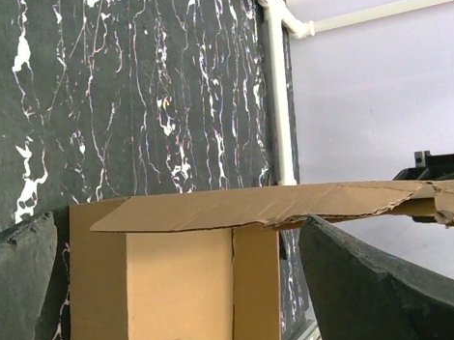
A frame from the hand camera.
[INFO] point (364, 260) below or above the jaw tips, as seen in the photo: below
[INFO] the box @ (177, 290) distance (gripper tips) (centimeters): 29.6
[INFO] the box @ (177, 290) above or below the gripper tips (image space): below
